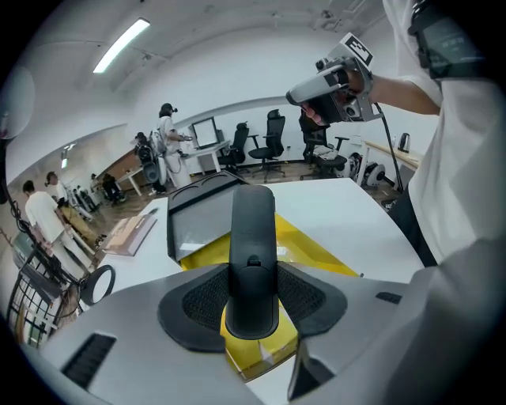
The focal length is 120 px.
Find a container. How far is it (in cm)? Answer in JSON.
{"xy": [198, 225], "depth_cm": 21.8}
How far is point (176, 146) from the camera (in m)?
1.487
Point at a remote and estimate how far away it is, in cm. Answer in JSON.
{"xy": [253, 228], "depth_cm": 10.7}
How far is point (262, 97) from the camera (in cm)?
185.8
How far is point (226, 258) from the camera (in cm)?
21.3
